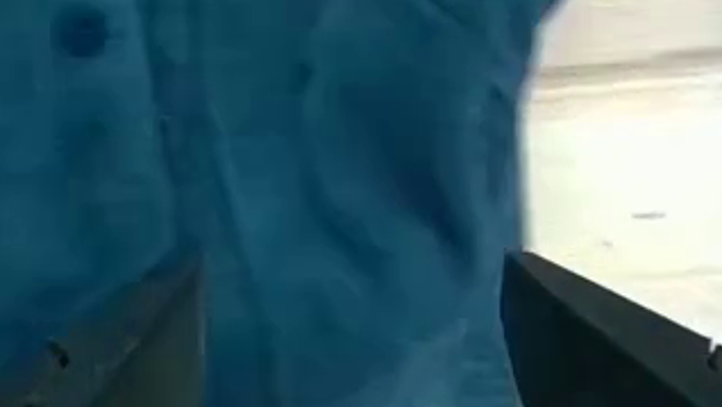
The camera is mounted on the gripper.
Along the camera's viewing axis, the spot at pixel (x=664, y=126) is 22.4 cm out.
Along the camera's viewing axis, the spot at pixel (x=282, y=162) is 16.9 cm out.
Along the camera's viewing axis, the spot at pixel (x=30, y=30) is 14.2 cm out.
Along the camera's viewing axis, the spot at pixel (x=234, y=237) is 16.6 cm out.
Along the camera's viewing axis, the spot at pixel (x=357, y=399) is 17.5 cm out.
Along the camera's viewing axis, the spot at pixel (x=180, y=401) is 8.9 cm out.
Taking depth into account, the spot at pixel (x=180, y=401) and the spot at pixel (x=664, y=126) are 18.1 cm apart.
